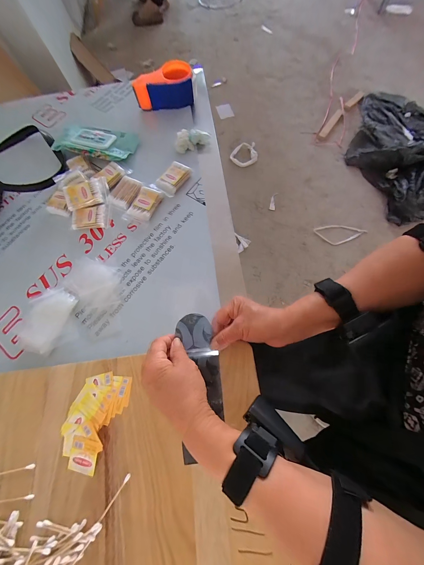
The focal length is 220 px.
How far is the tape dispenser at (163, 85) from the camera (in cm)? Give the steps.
Endpoints: (131, 85), (192, 85)
True span ~ 16.4 cm
Apparent span = 192 - 131 = 61 px
Depth = focal length * true span / apparent span = 220 * 16.4 / 61 = 59.1 cm
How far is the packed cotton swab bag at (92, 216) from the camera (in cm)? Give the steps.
Endpoints: (71, 218), (108, 216)
True span ~ 8.2 cm
Apparent span = sqrt((108 - 71)**2 + (218 - 216)**2) = 37 px
Depth = focal length * true span / apparent span = 220 * 8.2 / 37 = 48.8 cm
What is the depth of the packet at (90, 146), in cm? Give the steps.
Endpoints: (58, 137), (136, 149)
True span ~ 19.9 cm
Apparent span = sqrt((136 - 58)**2 + (149 - 137)**2) = 79 px
Depth = focal length * true span / apparent span = 220 * 19.9 / 79 = 55.4 cm
